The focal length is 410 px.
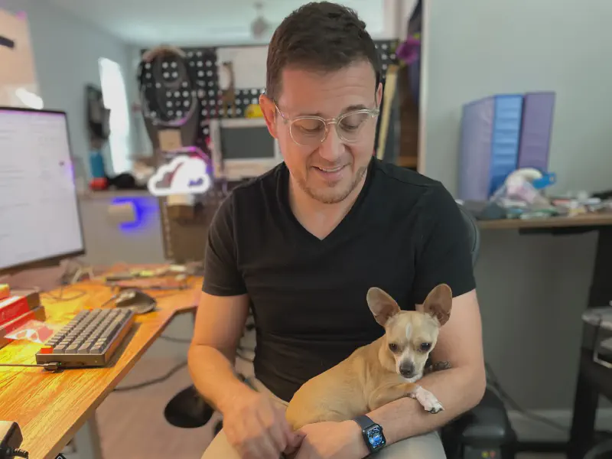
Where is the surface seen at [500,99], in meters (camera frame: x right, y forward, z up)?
(0.60, 1.28, 0.40)

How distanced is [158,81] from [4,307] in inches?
38.1

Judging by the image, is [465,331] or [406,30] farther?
[406,30]

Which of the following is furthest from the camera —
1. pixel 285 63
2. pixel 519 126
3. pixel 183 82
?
pixel 183 82

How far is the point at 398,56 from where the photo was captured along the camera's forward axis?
60.9 inches

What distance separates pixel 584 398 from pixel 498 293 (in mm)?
457

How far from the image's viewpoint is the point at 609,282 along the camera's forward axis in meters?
1.40

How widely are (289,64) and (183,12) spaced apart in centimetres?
454

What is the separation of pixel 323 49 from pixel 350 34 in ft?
0.22

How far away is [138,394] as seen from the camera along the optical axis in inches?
82.0

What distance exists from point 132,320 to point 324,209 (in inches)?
22.6

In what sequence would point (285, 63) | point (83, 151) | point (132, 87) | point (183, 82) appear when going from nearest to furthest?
point (285, 63) < point (183, 82) < point (83, 151) < point (132, 87)

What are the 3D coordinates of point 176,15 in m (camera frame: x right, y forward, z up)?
(-1.49, 4.74, 2.45)

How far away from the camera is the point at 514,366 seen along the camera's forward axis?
5.77 feet

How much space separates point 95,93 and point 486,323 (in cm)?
455

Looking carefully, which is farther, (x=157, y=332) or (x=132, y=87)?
(x=132, y=87)

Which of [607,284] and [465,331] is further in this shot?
[607,284]

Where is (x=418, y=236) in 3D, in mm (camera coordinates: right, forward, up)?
(246, 902, -14)

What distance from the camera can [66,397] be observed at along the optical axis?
0.77 metres

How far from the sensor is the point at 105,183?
1.73 meters

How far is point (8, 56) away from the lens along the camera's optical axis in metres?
1.70

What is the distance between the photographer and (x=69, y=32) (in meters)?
4.31

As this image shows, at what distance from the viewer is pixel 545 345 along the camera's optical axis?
67.8 inches
